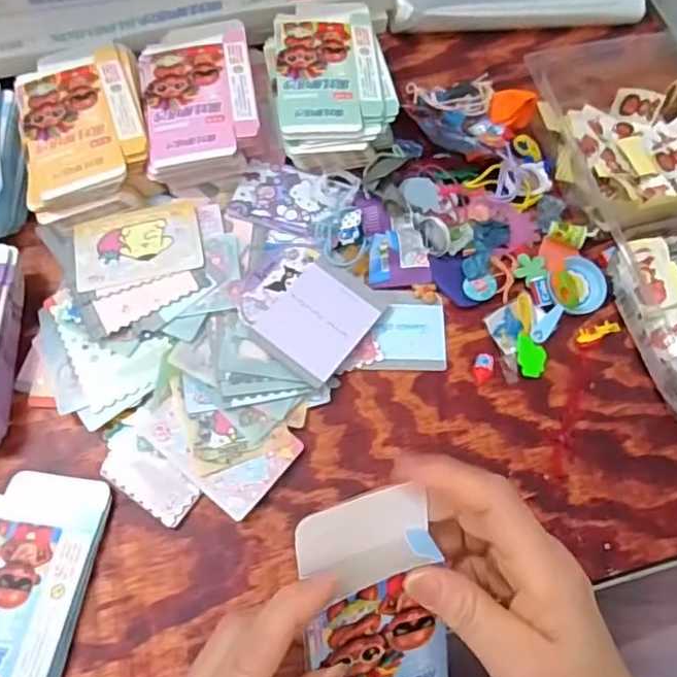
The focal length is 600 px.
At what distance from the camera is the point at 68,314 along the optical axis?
0.424 m

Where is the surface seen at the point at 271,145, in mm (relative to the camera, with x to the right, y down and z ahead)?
(-56, -162, 502)

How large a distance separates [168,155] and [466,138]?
0.238m

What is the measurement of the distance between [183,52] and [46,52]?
0.378ft

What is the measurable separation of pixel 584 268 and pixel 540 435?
0.137 meters

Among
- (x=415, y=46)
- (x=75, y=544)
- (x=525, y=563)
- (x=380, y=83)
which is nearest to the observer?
(x=525, y=563)

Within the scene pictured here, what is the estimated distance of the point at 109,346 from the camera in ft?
1.370

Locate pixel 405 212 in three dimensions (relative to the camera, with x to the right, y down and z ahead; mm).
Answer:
(52, -97, 460)

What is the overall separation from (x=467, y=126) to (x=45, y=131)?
0.339 m

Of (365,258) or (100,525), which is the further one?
(365,258)

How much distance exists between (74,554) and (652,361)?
39.9cm

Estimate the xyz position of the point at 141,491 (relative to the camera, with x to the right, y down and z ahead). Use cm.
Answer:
(-12.4, 9.6, 39.3)

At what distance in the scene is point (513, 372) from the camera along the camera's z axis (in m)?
0.430

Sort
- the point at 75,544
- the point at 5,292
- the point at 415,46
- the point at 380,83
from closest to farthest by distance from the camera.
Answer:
1. the point at 75,544
2. the point at 5,292
3. the point at 380,83
4. the point at 415,46

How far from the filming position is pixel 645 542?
390 millimetres

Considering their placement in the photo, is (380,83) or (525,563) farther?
(380,83)

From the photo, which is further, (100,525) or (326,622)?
(100,525)

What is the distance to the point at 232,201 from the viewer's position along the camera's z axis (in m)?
0.463

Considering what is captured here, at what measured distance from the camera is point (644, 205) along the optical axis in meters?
0.454

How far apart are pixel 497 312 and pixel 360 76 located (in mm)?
225

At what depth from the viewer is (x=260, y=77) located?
0.518 m

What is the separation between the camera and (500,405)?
42.3 centimetres

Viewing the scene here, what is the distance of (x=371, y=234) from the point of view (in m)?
0.459
